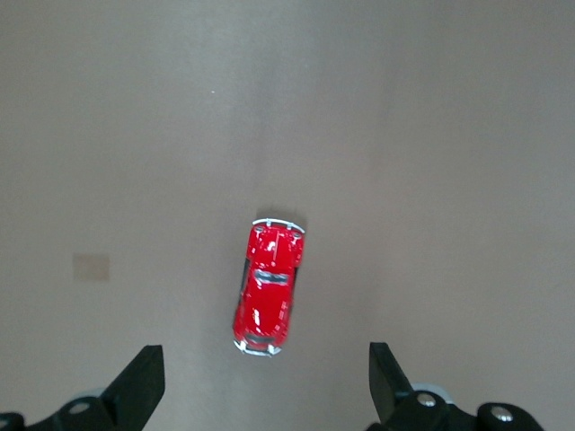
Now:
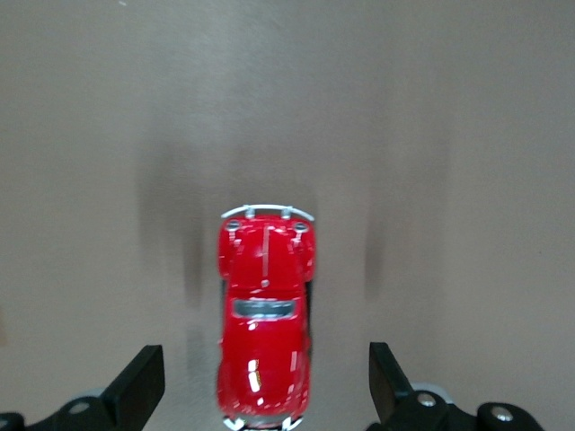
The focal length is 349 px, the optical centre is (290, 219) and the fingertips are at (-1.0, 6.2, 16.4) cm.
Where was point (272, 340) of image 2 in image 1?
[271, 296]
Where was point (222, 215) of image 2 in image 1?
[252, 222]
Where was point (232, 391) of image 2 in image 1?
[243, 324]
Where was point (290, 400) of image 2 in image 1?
[276, 334]
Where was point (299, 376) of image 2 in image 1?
[283, 321]
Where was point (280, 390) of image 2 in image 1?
[271, 327]
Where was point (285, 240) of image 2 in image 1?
[287, 241]
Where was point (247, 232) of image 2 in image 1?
[266, 234]
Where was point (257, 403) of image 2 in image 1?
[256, 333]
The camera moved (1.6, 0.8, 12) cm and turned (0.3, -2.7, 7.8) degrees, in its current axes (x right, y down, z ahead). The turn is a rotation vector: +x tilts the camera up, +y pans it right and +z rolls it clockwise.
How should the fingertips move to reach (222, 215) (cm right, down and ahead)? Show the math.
In image 1: (252, 222)
Lens distortion: small
Without the rotation = (252, 222) rotated by (-0.3, 2.7, -7.8) degrees = (269, 228)
Parallax in x = 269 - 222 = 47 px
Pixels from centre = 269 - 290 = -21 px
Depth = (focal length * move right - pixels from centre * move ahead) / parallax = (349 * 1.6 - (-21) * 12) / 47 = (558.4 - (-252)) / 47 = 810.4 / 47 = 17.2 cm
Right of the camera = (x - centre x) * depth / focal length = (222 - 290) * 17.2 / 349 = -3.4 cm
Down from the camera = (y - centre y) * depth / focal length = (215 - 219) * 17.2 / 349 = -0.2 cm
From the fingertips = (right, down, depth) - fingertips = (-3.4, -0.2, 17.2) - (-1.0, 6.2, 16.4) = (-2.4, -6.4, 0.8) cm
Is that point where the fingertips would close? no
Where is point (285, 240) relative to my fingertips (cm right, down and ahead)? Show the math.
In image 1: (287, 241)
Lens distortion: small
Without the rotation = (287, 241) rotated by (-0.3, 2.7, -7.8) degrees = (307, 242)
Parallax in x = 307 - 285 = 22 px
Pixels from centre = 307 - 290 = 17 px
Depth = (focal length * move right - pixels from centre * move ahead) / parallax = (349 * 1.6 - 17 * 12) / 22 = (558.4 - 204) / 22 = 354.4 / 22 = 16.1 cm
Right of the camera = (x - centre x) * depth / focal length = (285 - 290) * 16.1 / 349 = -0.2 cm
Down from the camera = (y - centre y) * depth / focal length = (240 - 219) * 16.1 / 349 = 1.0 cm
From the fingertips = (right, down, depth) - fingertips = (-0.2, 1.0, 16.1) - (-1.0, 6.2, 16.4) = (0.8, -5.2, -0.3) cm
Is that point where the fingertips would close? no
